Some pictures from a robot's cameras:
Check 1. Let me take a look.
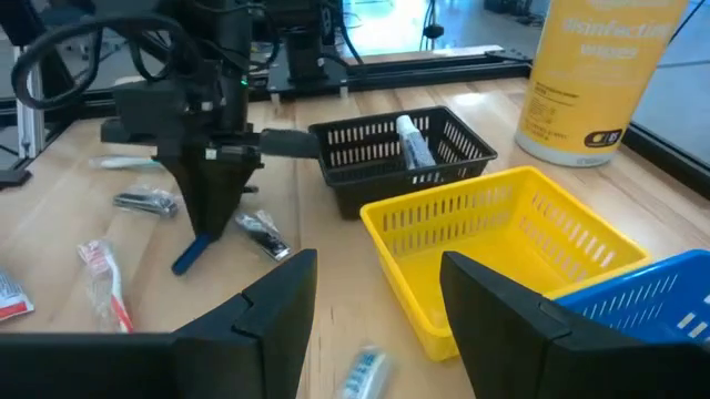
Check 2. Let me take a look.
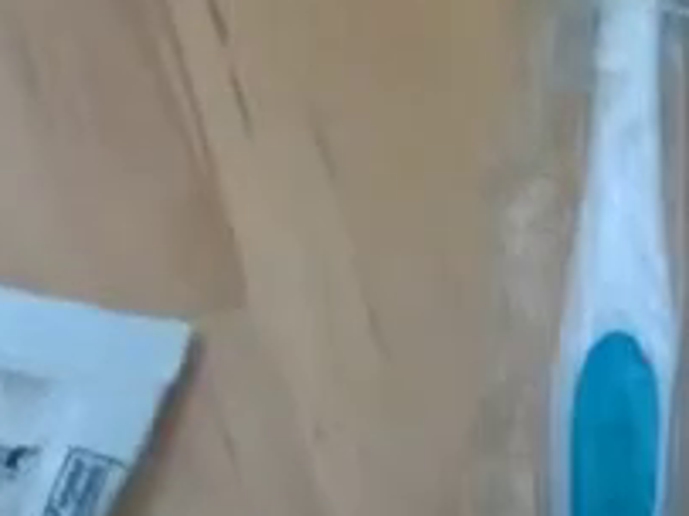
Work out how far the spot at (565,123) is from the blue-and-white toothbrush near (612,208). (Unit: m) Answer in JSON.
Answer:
{"estimate_m": 0.039}
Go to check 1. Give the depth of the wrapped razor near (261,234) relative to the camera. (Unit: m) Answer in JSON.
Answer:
{"estimate_m": 0.316}
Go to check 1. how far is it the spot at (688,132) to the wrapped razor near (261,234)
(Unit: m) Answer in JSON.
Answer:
{"estimate_m": 2.752}
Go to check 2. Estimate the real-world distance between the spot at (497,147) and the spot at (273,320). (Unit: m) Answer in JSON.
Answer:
{"estimate_m": 0.039}
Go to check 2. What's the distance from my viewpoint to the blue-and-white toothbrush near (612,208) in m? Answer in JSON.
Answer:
{"estimate_m": 0.117}
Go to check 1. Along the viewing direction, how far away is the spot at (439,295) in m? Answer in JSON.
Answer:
{"estimate_m": 0.266}
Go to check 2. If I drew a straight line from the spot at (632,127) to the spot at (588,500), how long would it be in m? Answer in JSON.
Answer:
{"estimate_m": 0.044}
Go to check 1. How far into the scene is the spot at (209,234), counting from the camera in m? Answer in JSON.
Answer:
{"estimate_m": 0.306}
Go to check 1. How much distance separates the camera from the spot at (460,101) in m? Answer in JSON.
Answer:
{"estimate_m": 0.539}
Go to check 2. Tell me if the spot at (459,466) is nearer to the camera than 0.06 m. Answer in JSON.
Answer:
{"estimate": false}
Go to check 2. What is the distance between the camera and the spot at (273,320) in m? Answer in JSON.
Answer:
{"estimate_m": 0.149}
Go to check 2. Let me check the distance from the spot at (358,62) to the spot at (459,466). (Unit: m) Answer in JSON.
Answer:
{"estimate_m": 0.063}
